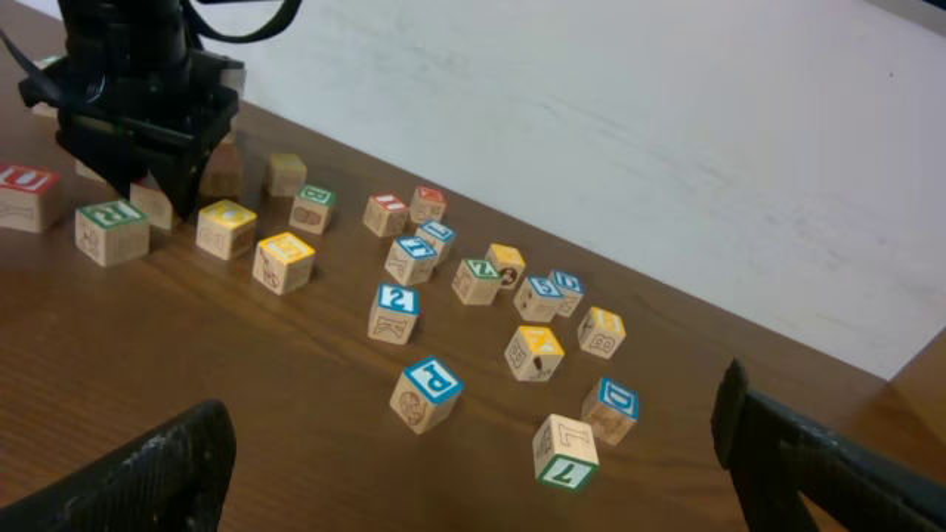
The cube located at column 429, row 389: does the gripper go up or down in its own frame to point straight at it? Down
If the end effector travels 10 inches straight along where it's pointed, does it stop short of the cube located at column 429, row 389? No
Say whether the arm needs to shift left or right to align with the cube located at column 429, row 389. Left
